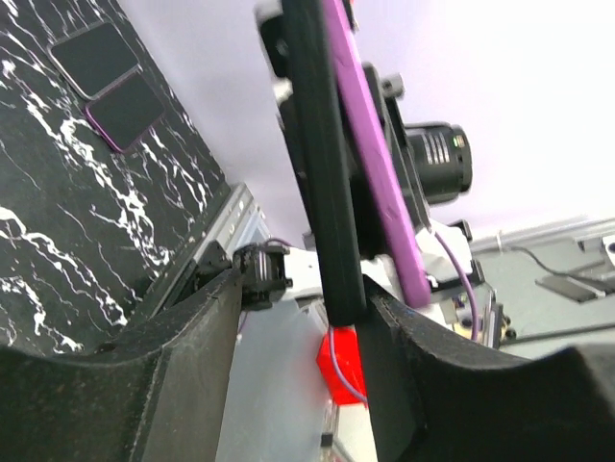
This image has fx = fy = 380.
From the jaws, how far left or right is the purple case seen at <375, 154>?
Estimate: 0.023 m to the right.
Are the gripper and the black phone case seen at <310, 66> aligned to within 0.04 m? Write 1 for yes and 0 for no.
0
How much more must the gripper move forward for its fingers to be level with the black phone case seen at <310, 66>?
Approximately 0.017 m.
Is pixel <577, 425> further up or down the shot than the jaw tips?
In the shot, pixel <577, 425> appears further down.
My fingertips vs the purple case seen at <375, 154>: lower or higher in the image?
In the image, the fingertips appear lower than the purple case seen at <375, 154>.
